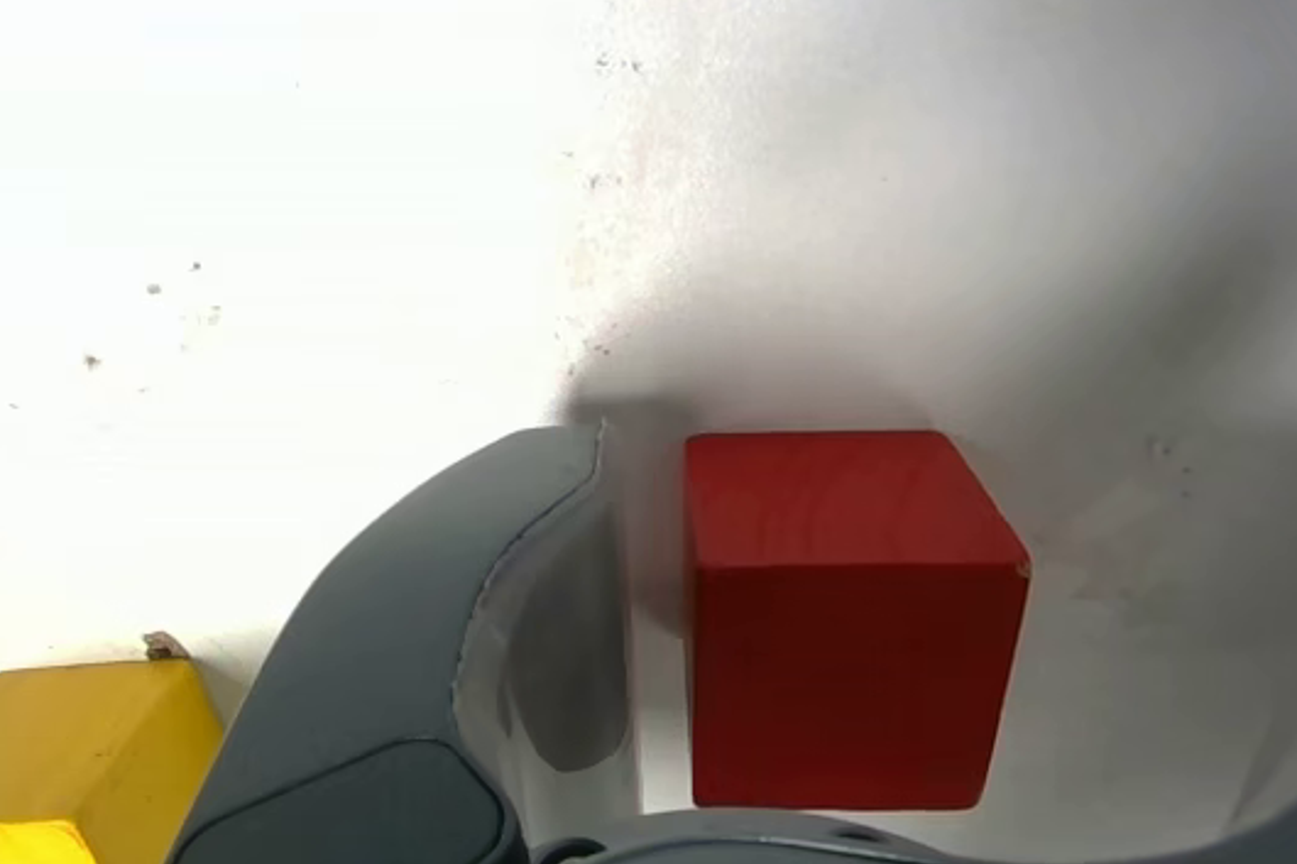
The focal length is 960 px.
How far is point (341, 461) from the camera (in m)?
0.154
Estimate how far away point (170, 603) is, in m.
0.169
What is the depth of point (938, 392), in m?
0.144
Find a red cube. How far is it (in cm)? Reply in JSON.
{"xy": [850, 635], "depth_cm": 11.9}
